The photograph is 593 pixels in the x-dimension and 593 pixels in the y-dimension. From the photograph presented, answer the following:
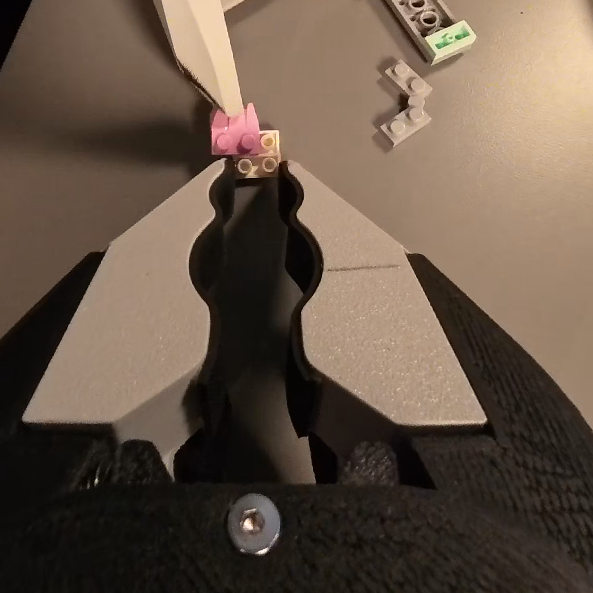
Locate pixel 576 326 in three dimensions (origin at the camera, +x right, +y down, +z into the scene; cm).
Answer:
(8.2, 0.6, 14.7)

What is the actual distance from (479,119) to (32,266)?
159mm

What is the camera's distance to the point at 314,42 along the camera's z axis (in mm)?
156

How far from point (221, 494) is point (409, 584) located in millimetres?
21

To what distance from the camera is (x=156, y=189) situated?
0.149 m

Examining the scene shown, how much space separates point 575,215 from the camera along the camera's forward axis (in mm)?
151

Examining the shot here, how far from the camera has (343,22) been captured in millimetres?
157

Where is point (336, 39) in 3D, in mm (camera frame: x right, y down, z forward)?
(15, -97, 156)

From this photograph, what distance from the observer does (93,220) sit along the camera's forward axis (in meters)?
0.147

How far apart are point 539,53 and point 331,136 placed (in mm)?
82

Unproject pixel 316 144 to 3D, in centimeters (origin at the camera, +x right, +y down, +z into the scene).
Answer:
(0.6, -5.4, 15.2)

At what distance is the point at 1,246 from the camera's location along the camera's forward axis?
14.5 centimetres

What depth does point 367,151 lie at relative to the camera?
15.2 cm

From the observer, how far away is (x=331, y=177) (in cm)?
15.1

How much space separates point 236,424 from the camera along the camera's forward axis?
142mm

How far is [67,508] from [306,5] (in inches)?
6.78
